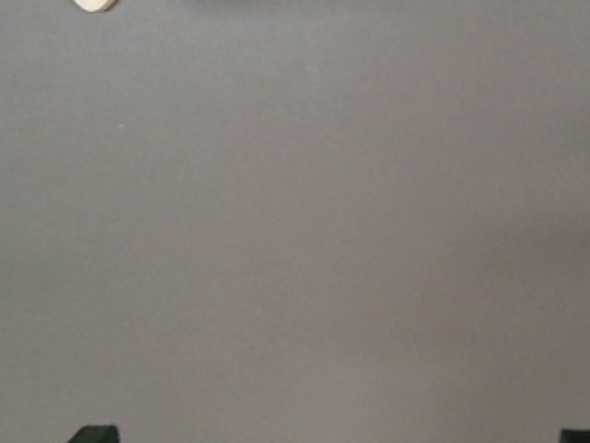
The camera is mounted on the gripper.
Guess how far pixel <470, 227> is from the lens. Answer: ~591 mm.
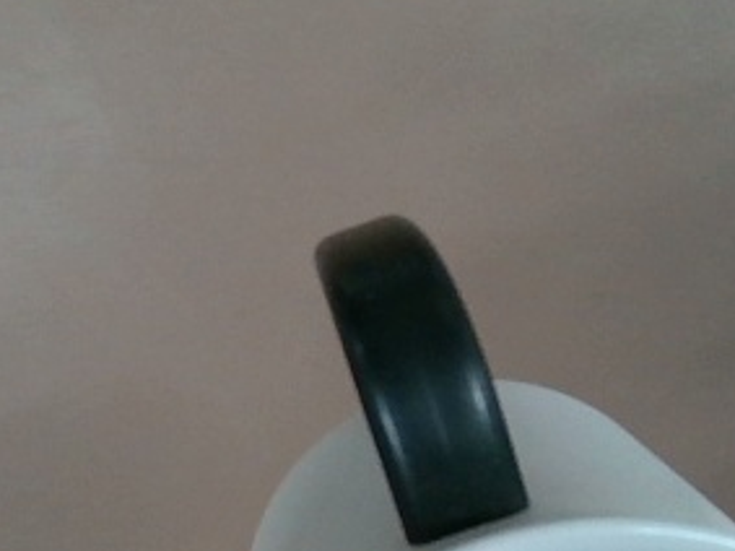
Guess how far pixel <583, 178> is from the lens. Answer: ~449 mm.
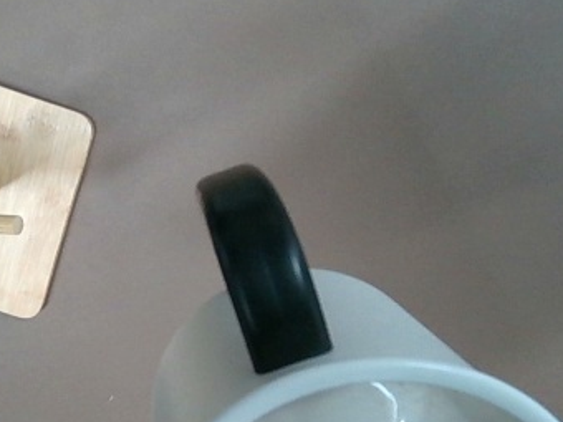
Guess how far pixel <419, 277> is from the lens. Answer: ~507 mm.
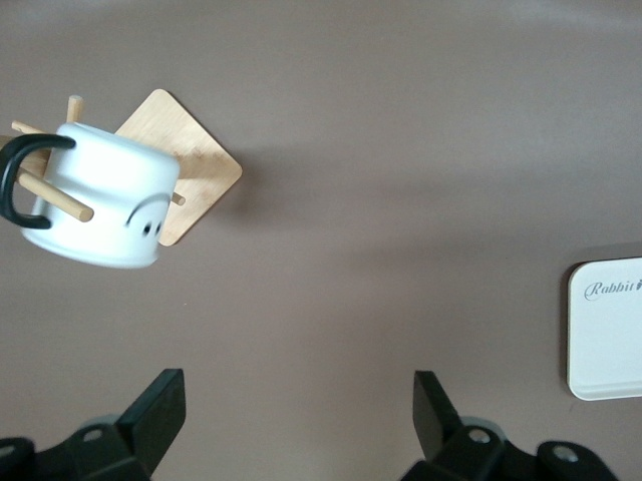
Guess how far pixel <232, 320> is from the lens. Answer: ~585 mm.
